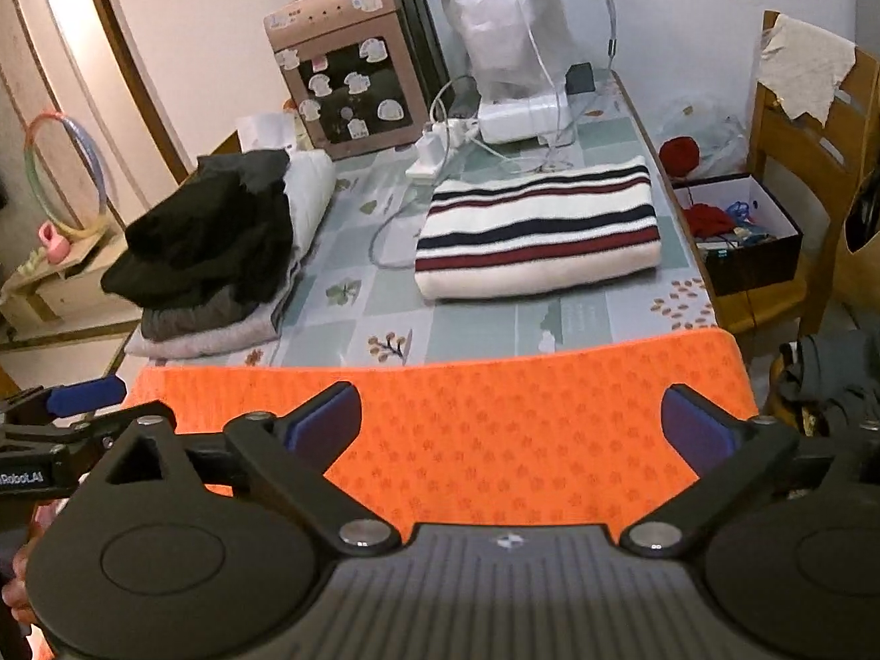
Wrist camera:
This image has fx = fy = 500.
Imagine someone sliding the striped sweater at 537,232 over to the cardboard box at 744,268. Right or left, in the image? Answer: right
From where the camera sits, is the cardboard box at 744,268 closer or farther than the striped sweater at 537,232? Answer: farther
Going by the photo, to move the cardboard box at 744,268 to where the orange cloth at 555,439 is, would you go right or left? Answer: left
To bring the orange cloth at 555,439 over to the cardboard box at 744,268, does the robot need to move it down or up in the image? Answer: up
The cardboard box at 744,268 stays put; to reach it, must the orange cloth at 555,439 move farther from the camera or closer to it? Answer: farther
